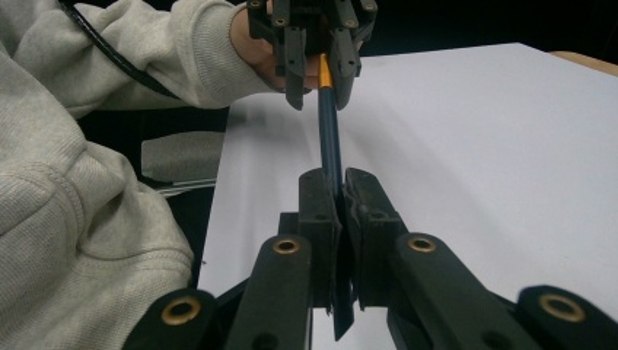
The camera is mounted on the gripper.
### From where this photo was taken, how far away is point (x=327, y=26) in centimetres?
22.9 centimeters

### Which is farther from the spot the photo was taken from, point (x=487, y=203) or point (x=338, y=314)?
Point (x=487, y=203)

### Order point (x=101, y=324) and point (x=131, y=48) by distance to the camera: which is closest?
Point (x=101, y=324)

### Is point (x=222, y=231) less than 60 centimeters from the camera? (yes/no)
Yes

